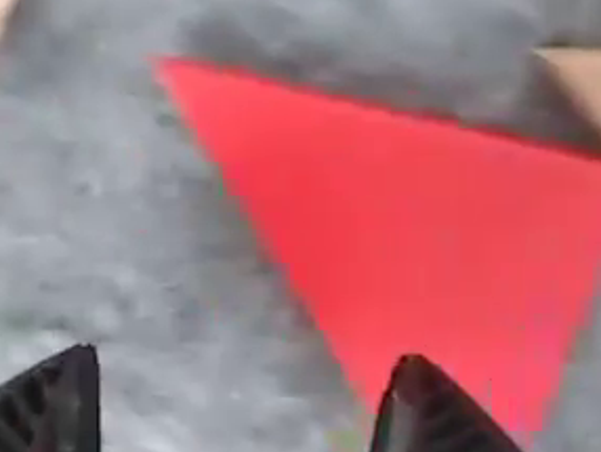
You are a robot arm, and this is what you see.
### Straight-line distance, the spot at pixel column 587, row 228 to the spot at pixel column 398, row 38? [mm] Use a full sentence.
Measured point to point, the spot at pixel column 587, row 228 and the spot at pixel column 398, row 38 are 38 millimeters apart.

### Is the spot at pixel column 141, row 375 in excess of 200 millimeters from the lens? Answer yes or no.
no

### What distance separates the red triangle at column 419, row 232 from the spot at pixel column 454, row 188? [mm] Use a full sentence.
Measured in 3D, the distance from the red triangle at column 419, row 232 to the spot at pixel column 454, row 188 is 8 millimeters.

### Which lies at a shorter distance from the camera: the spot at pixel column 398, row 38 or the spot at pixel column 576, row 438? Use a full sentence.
Between the spot at pixel column 398, row 38 and the spot at pixel column 576, row 438, the one that comes first in depth is the spot at pixel column 398, row 38.

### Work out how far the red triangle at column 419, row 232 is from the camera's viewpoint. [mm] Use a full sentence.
The image puts the red triangle at column 419, row 232 at a depth of 140 millimeters.

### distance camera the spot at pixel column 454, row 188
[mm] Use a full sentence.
From the viewpoint of this photo, the spot at pixel column 454, row 188 is 138 millimeters away.

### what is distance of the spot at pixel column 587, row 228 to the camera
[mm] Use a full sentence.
The camera is separated from the spot at pixel column 587, row 228 by 141 millimeters.

